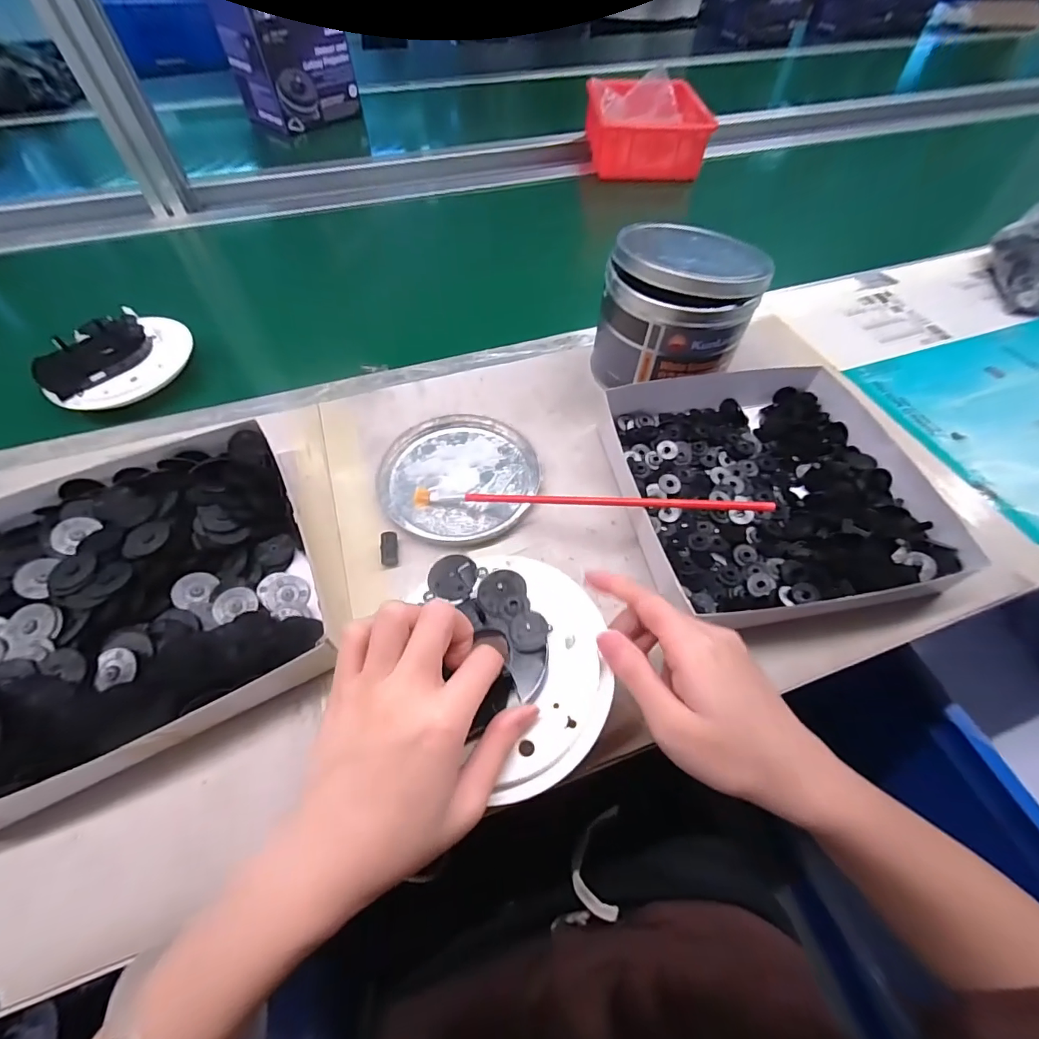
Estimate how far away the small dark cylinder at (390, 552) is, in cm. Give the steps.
Endpoints: (388, 530), (389, 568)
Actual size ≈ 2.7 cm
Size in pixels = √((389 - 388)² + (568 - 530)²) = 38 px
Focal length ≈ 460 px
Depth = focal length · actual size / size in pixels = 460 · 2.7 / 38 = 32.7 cm
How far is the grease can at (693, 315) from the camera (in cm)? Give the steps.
Endpoints: (604, 279), (772, 279)
Actual size ≈ 14.8 cm
Size in pixels = 772 - 604 = 168 px
Depth = focal length · actual size / size in pixels = 460 · 14.8 / 168 = 40.5 cm
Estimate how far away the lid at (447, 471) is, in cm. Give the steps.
Endpoints: (376, 480), (541, 480)
Actual size ≈ 13.6 cm
Size in pixels = 541 - 376 = 165 px
Depth = focal length · actual size / size in pixels = 460 · 13.6 / 165 = 37.9 cm
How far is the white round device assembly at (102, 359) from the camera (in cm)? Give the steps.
Endpoints: (44, 397), (189, 328)
Actual size ≈ 14.6 cm
Size in pixels = √((189 - 44)² + (397 - 328)²) = 161 px
Depth = focal length · actual size / size in pixels = 460 · 14.6 / 161 = 41.7 cm
